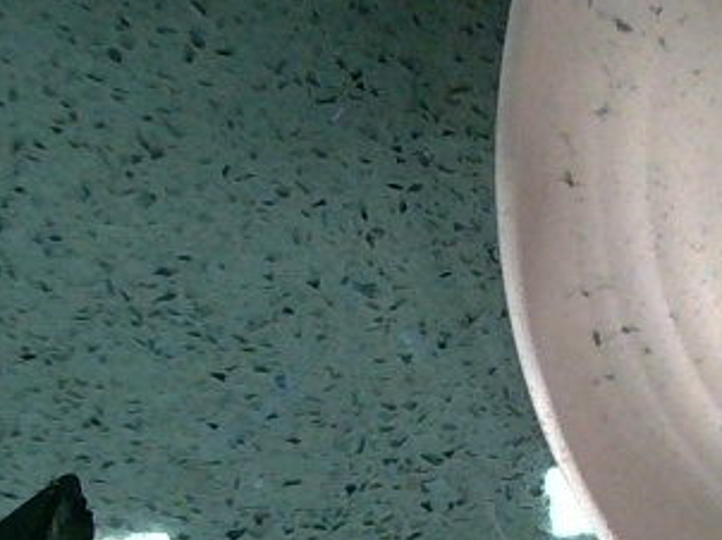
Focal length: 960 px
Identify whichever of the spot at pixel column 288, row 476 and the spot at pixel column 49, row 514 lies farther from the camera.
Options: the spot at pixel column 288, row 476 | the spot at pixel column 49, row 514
the spot at pixel column 288, row 476

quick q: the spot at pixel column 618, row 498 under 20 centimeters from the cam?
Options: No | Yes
Yes

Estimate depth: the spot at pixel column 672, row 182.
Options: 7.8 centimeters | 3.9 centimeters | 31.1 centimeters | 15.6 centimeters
15.6 centimeters

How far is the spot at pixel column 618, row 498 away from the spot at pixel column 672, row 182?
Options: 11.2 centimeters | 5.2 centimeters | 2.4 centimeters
5.2 centimeters

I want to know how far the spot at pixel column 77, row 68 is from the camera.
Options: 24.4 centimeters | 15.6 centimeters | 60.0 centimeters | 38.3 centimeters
15.6 centimeters

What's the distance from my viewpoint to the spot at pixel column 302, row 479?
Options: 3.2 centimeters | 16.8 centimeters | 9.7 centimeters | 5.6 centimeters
16.8 centimeters

